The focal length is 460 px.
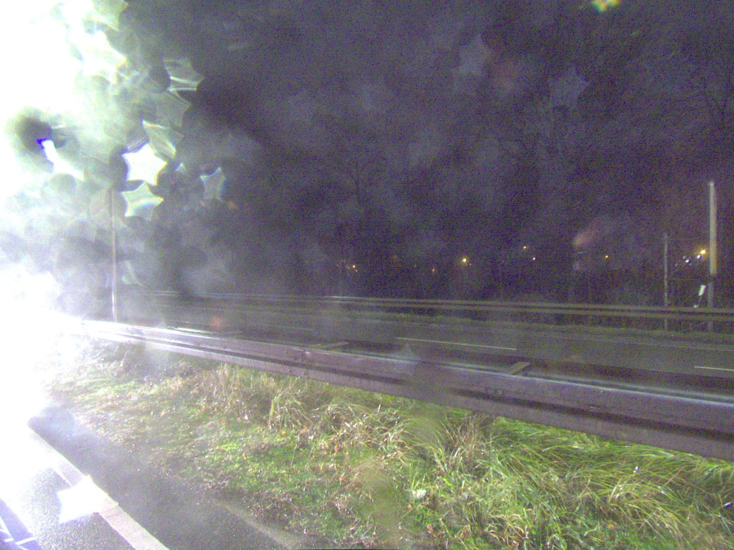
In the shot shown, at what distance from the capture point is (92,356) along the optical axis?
7.66 metres

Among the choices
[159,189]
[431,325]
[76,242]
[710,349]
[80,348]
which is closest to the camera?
[80,348]

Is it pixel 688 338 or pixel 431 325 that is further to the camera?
pixel 431 325

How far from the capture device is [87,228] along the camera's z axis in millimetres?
53530

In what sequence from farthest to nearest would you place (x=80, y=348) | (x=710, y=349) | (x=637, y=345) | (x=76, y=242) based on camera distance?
(x=76, y=242), (x=637, y=345), (x=710, y=349), (x=80, y=348)

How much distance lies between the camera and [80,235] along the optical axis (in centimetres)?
4946

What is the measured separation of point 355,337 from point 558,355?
194 inches

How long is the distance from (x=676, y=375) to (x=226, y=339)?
35.8 ft

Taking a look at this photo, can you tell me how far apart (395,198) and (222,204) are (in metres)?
22.3

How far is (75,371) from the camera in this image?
774cm

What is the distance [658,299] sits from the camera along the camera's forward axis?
13.0 metres

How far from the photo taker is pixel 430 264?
37.4m

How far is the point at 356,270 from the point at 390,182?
12873mm

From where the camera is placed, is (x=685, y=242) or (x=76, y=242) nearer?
(x=685, y=242)

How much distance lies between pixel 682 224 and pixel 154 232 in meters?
32.3

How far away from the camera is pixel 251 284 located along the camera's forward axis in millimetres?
29751

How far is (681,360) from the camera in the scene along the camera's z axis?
447 inches

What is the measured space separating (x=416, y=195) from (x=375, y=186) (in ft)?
15.0

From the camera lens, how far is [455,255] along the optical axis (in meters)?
32.4

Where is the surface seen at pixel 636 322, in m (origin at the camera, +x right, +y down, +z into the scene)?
(7.81, 1.36, 13.62)

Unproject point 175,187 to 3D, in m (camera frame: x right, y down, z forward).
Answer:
(-30.17, -13.31, 70.75)

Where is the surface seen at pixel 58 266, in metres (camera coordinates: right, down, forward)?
(-39.69, -1.11, 57.56)

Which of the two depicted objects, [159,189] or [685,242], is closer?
[685,242]
